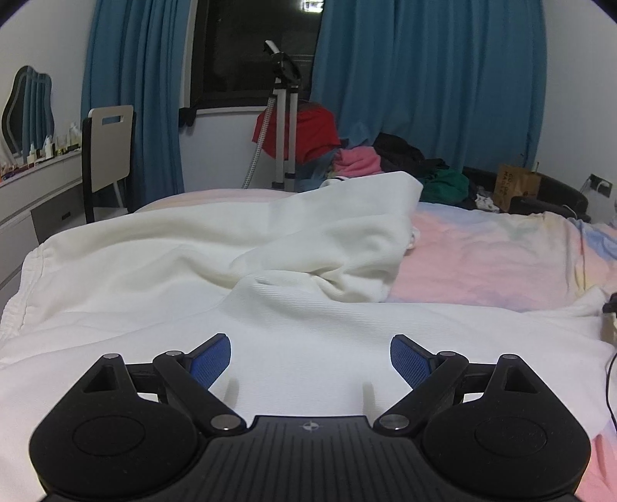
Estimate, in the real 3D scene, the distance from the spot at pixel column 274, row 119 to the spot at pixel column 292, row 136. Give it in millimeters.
119
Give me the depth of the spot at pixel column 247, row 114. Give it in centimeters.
152.6
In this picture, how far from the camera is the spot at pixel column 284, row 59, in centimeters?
93.0
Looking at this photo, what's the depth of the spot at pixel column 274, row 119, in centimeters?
120.6
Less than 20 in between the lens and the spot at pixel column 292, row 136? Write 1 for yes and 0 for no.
0
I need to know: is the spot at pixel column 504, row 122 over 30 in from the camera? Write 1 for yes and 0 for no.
1
